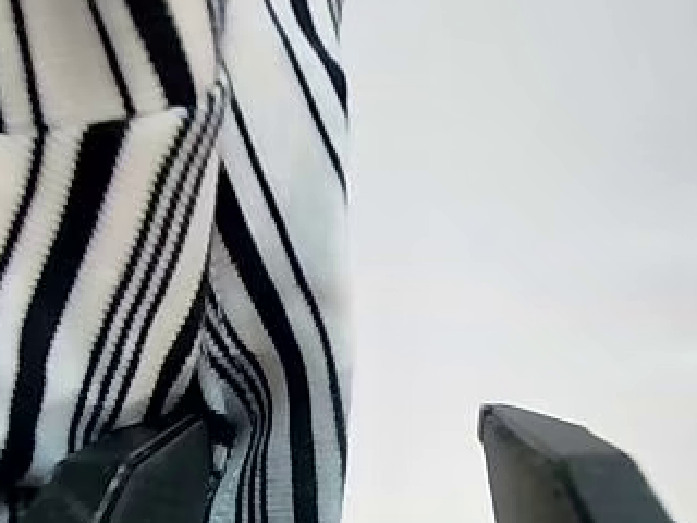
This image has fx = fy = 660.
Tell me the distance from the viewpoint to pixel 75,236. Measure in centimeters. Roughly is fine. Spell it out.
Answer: Eight centimetres.
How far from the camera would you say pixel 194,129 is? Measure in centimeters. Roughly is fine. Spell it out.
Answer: Nine centimetres.
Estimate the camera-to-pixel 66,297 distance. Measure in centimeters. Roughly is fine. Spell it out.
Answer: Eight centimetres.
